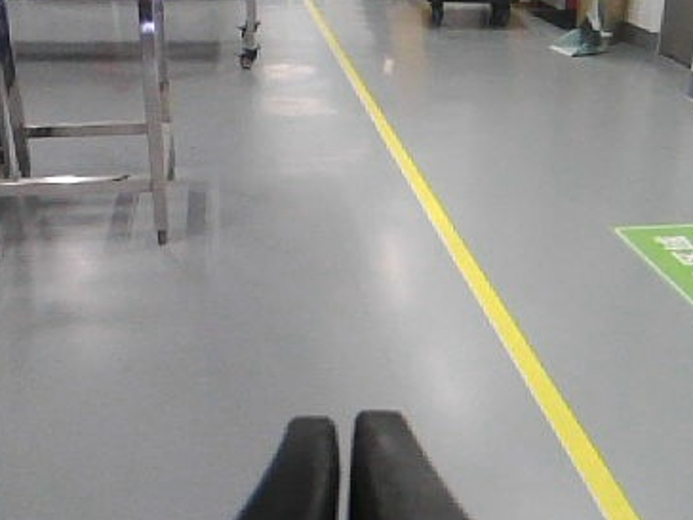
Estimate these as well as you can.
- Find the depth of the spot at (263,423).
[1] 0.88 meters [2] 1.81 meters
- 2
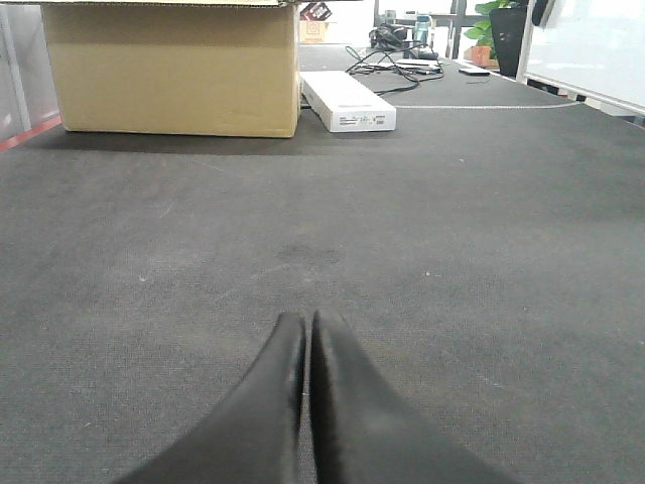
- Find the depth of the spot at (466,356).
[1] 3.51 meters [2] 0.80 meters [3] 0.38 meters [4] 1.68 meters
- 3
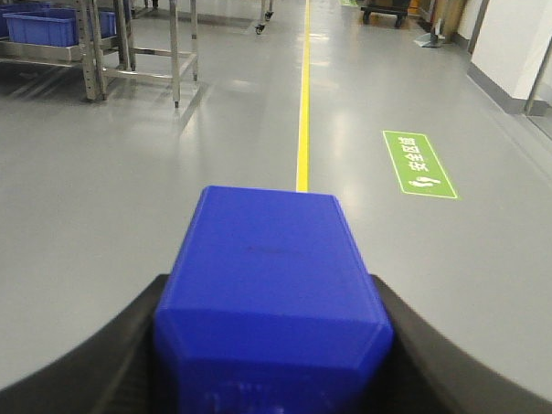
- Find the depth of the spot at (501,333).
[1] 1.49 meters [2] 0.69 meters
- 1
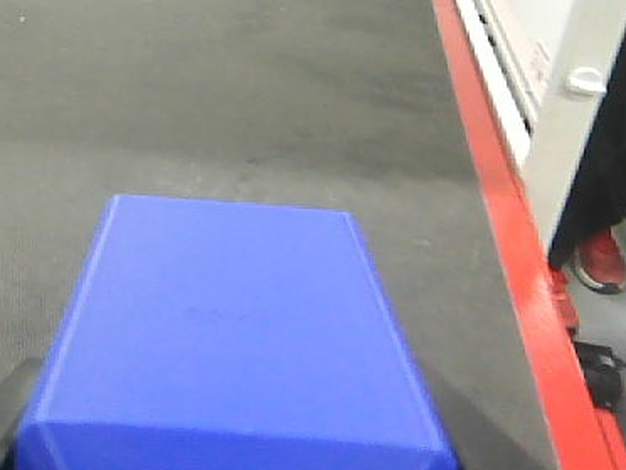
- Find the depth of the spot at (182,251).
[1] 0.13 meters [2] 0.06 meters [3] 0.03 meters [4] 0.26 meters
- 1
